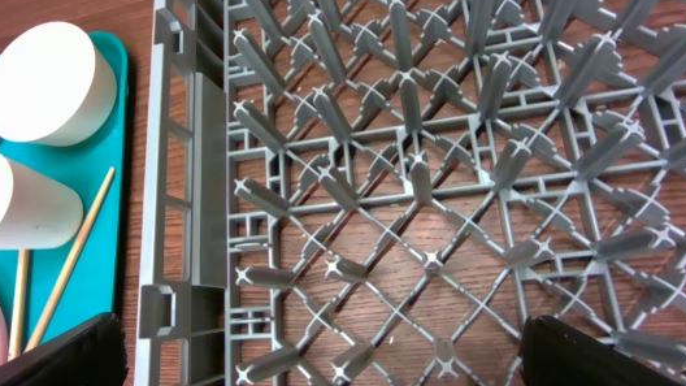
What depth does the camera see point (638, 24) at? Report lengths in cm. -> 29.6 centimeters
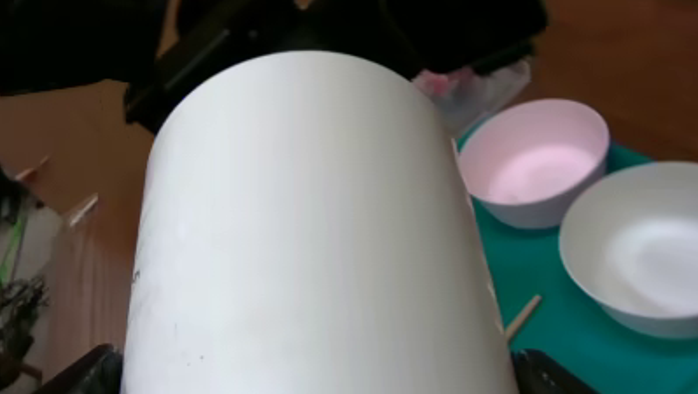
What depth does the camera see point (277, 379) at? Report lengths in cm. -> 7.5 centimeters
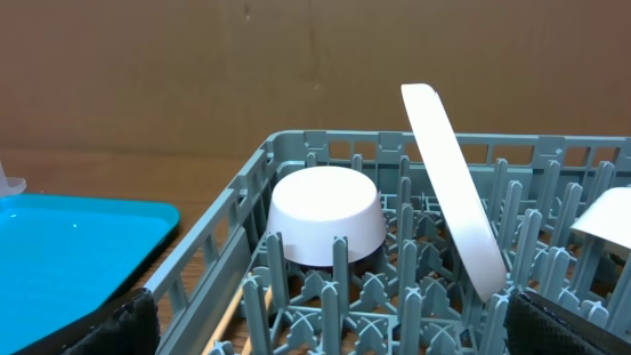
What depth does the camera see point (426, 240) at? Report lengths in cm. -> 41.1 centimeters
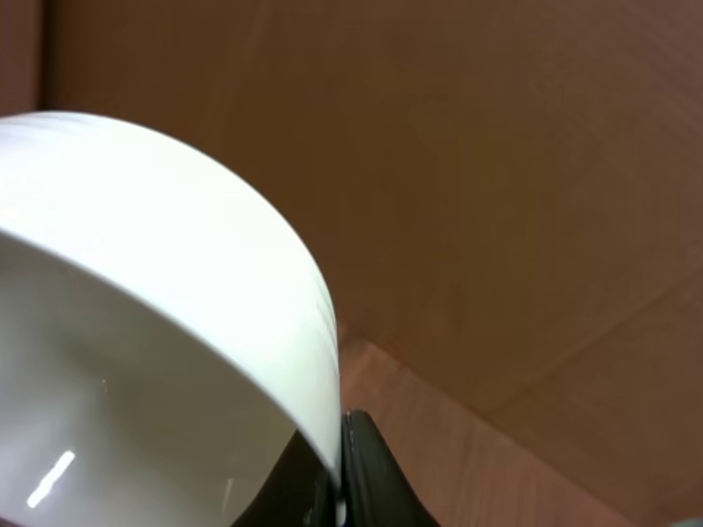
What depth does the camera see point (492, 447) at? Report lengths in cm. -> 45.7 centimeters
